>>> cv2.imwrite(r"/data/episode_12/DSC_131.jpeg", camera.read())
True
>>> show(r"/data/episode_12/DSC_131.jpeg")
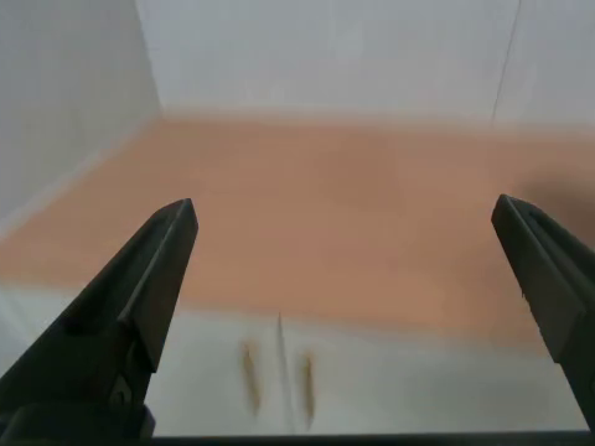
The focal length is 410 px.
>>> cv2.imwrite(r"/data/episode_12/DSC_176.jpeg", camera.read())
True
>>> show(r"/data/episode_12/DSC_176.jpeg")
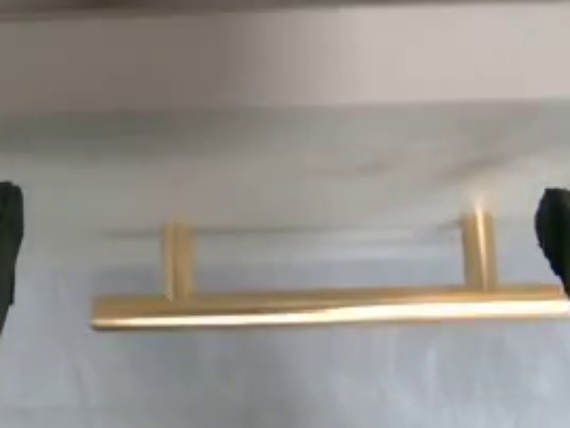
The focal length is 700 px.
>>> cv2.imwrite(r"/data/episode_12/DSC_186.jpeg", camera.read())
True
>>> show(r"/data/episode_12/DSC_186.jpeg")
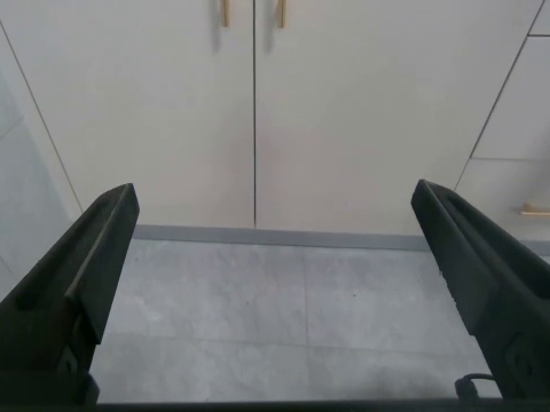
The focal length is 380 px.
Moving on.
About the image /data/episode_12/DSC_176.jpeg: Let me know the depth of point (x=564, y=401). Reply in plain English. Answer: Somewhere near 0.660 meters.
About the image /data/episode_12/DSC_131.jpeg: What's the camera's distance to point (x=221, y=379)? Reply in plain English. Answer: Somewhere near 0.623 meters.
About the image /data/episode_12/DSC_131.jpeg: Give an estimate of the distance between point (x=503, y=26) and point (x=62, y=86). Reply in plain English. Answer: I'd say 0.826 meters.
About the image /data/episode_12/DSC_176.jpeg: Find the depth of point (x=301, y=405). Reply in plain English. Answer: Approximately 0.645 meters.
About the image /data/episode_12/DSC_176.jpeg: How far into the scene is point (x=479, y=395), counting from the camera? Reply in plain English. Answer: 0.655 meters from the camera.
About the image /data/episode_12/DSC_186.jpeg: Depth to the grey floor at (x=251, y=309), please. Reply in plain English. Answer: It's roughly 0.856 meters from the lens.
